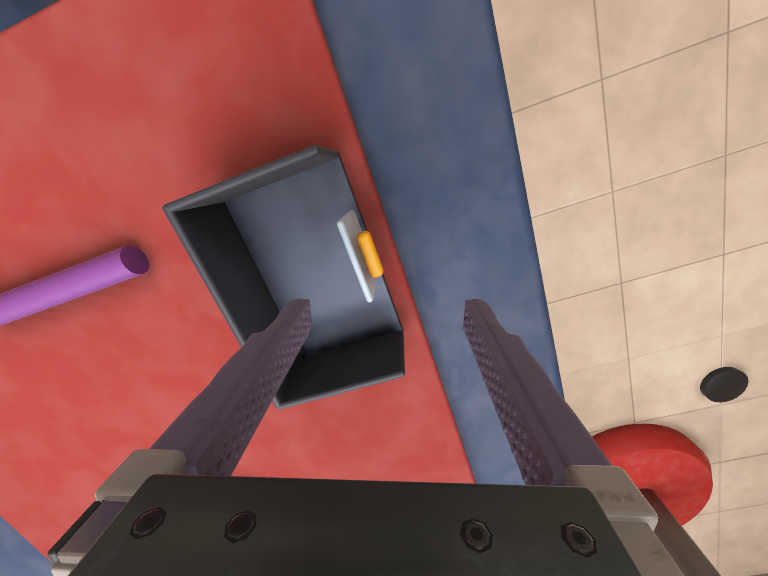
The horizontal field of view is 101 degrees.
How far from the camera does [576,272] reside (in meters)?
1.01

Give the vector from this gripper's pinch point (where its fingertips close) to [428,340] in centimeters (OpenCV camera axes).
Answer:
(3.5, 3.0, 9.5)

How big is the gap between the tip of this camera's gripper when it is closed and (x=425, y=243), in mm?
86

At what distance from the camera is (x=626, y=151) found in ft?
2.91

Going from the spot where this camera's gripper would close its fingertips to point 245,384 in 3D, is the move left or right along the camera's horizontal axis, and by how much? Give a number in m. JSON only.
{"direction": "left", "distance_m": 0.045}

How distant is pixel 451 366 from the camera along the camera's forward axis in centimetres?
27.0

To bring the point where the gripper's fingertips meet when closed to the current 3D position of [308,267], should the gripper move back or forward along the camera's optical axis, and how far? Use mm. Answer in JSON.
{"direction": "forward", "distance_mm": 64}

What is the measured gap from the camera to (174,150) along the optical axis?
210 mm

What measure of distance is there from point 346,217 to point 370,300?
1.96 inches

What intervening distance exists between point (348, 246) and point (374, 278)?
0.139ft

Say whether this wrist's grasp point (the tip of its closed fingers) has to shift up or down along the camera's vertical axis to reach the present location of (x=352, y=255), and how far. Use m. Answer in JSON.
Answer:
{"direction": "up", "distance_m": 0.031}

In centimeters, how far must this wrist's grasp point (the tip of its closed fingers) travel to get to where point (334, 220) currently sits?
8.6

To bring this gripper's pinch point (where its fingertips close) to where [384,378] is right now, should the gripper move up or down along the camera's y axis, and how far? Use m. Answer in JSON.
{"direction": "down", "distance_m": 0.043}

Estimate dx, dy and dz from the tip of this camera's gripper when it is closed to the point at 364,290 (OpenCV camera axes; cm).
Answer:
(-1.3, -1.2, 1.4)

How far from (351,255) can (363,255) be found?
10 mm

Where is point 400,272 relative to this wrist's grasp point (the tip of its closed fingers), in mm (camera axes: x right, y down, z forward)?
(11, -25, 67)

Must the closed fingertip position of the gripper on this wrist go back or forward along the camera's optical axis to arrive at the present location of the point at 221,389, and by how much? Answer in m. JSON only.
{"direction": "back", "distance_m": 0.071}

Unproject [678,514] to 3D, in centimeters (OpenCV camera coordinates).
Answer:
(116.8, 89.8, 125.3)

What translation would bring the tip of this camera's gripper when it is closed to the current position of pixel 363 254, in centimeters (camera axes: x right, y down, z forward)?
(-1.3, -3.3, 1.4)

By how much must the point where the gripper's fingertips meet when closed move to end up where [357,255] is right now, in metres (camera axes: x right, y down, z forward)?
(-0.016, -0.032, 0.011)
